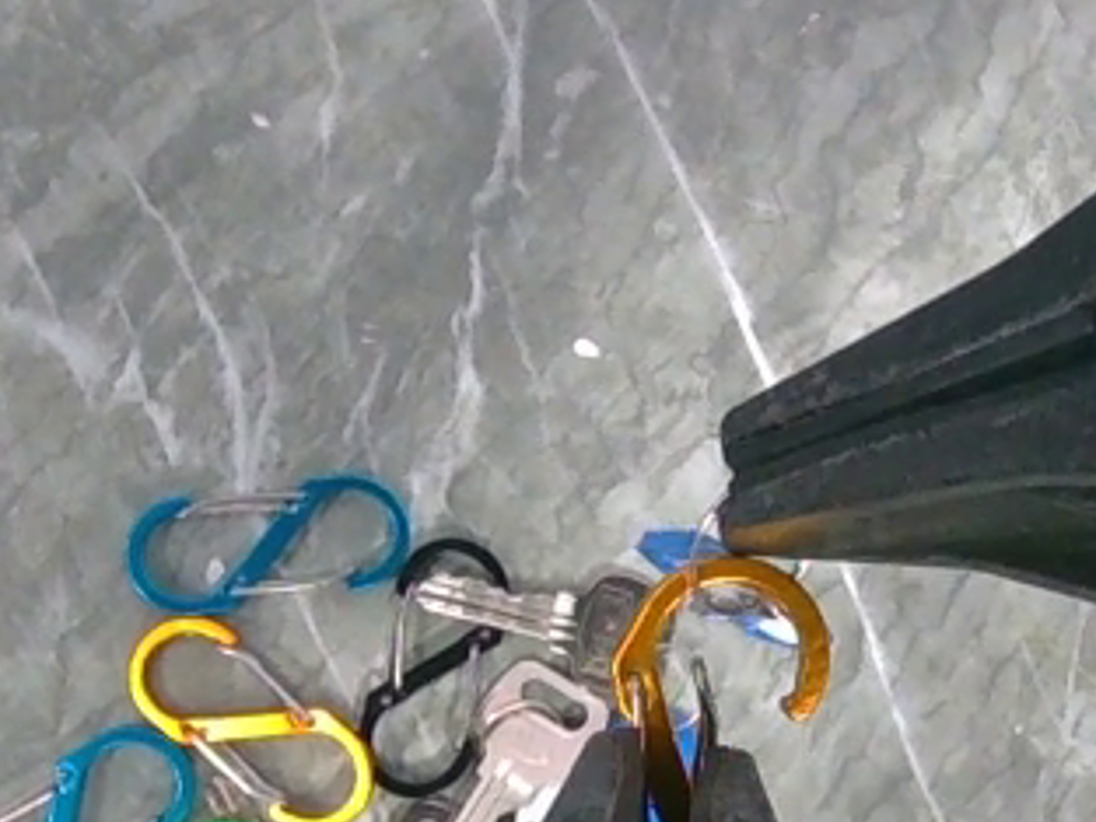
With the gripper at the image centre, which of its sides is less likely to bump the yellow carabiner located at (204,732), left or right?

right

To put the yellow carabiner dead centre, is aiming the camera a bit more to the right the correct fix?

no

